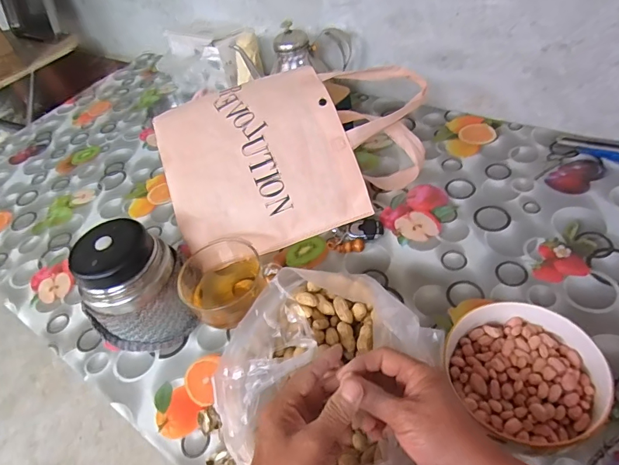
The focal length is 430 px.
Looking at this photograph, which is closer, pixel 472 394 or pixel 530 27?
pixel 472 394

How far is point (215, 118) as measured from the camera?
617 millimetres

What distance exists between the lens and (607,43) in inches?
21.69

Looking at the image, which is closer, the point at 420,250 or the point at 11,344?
the point at 420,250

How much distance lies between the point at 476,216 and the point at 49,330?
0.616 meters

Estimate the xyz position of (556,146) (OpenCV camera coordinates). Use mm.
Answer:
(370, -129, 644)

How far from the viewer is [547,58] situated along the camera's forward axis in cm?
61.0

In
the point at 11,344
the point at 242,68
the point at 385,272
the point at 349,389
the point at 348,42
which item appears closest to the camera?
the point at 349,389

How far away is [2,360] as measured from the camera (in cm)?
106.8

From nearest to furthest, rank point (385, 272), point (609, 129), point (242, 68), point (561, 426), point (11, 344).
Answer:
point (561, 426)
point (385, 272)
point (609, 129)
point (242, 68)
point (11, 344)

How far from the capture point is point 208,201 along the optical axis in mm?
567

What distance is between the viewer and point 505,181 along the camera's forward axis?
0.628 m

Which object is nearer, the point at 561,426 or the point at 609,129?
the point at 561,426

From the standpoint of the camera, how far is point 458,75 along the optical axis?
2.327ft

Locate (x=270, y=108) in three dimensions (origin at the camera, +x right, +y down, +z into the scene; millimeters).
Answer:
(-55, -174, 605)

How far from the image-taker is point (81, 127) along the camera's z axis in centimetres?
97.1

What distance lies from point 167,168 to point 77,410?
643 millimetres

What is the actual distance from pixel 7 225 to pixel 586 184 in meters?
0.947

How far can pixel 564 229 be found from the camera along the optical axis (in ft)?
1.811

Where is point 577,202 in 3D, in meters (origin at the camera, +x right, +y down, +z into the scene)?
(0.357, -0.040, 0.573)

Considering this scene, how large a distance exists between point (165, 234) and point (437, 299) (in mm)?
429

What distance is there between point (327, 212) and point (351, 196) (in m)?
0.040

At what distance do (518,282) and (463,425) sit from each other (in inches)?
10.11
